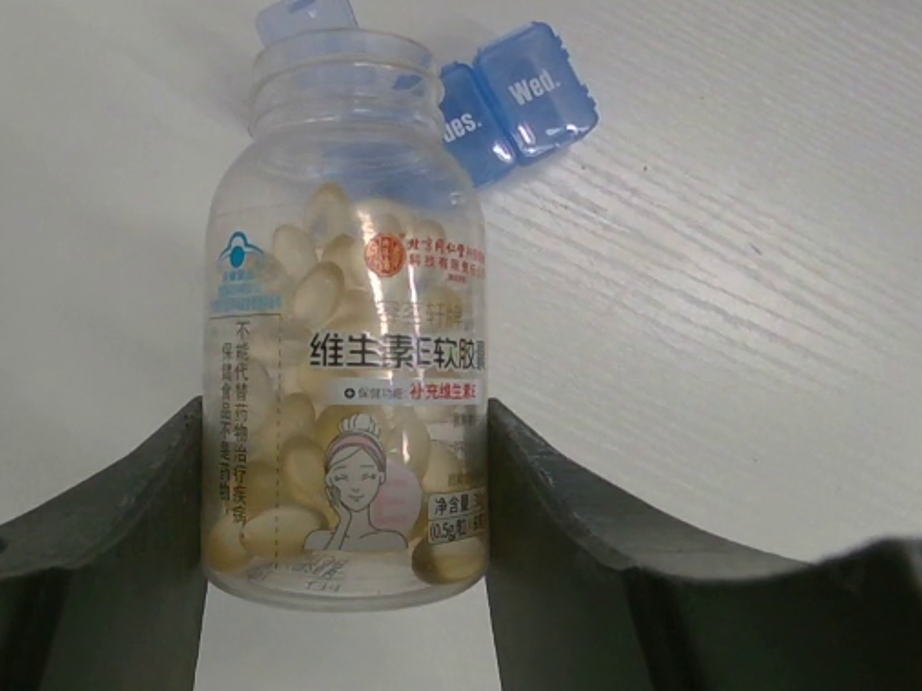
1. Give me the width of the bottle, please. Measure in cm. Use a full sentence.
The estimated width of the bottle is 4.6 centimeters.
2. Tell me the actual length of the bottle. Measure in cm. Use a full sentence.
The longest visible dimension of the bottle is 9.3 centimeters.
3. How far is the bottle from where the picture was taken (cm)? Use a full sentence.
The bottle has a depth from the camera of 10.5 centimeters.
